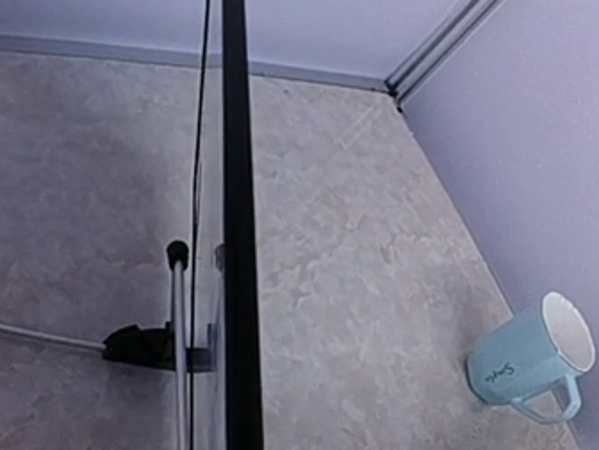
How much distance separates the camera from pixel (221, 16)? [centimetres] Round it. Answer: Depth: 15 cm.
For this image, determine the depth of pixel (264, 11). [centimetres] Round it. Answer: Roughly 66 cm from the viewpoint.
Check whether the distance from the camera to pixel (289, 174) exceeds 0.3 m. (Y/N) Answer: Y
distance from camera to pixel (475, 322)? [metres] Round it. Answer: That's 0.67 m.
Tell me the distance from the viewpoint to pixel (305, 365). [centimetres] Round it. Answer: Its depth is about 50 cm.
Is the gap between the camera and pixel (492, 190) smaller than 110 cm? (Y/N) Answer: Y
